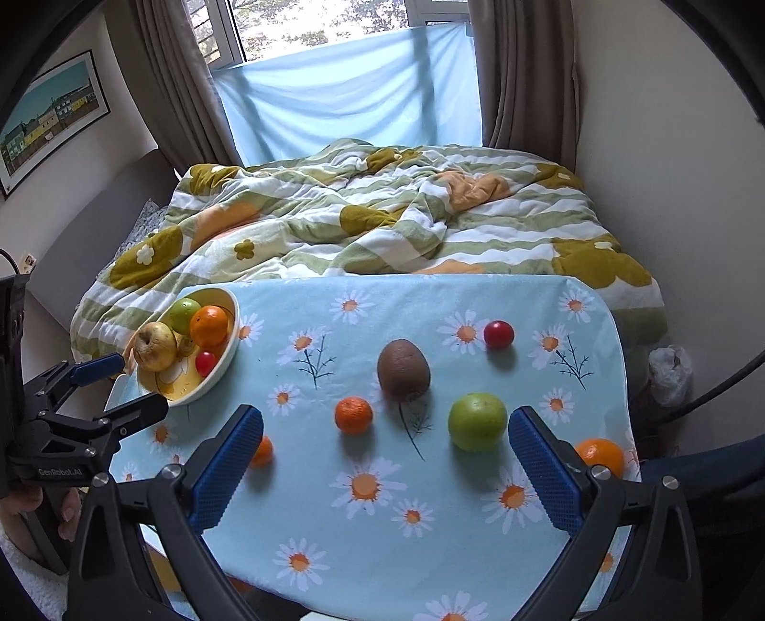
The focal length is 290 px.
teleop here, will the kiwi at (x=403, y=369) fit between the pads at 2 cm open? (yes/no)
No.

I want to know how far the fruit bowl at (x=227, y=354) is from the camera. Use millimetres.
311 mm.

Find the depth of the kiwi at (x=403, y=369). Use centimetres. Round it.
Depth: 27 cm.

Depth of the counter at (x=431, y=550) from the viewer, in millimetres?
194 mm from the camera.

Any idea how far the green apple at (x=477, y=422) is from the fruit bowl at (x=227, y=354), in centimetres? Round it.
About 28 cm.

